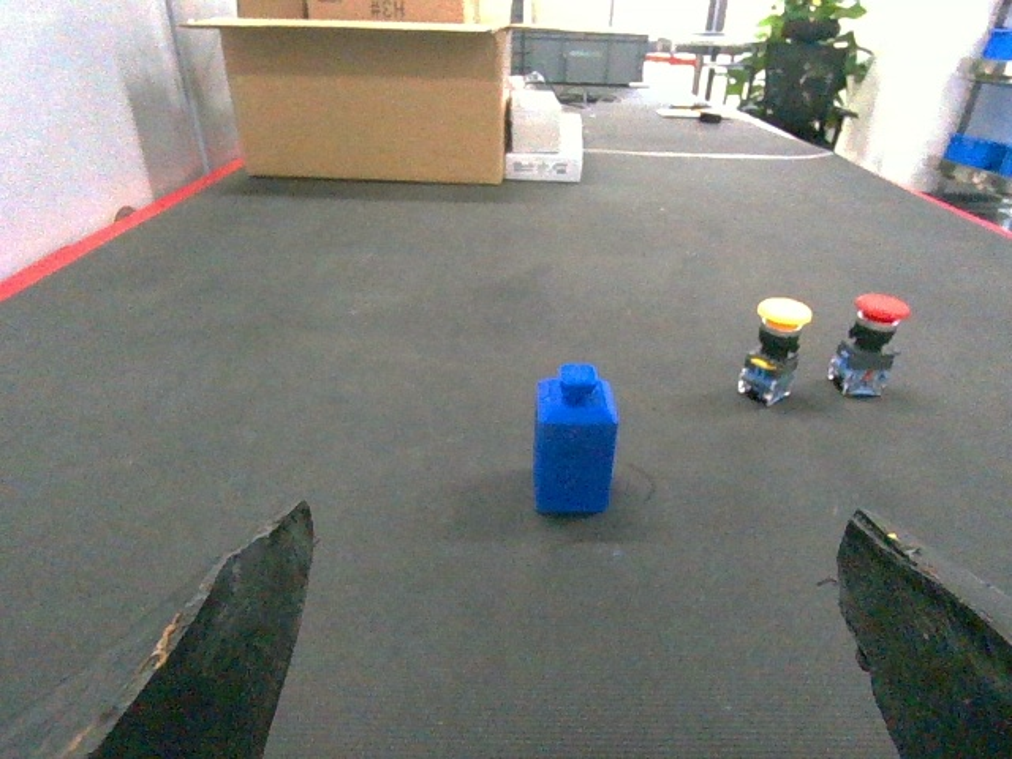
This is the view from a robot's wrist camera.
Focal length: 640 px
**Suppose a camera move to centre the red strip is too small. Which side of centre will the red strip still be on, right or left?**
Left.

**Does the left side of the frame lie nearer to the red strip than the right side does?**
Yes.

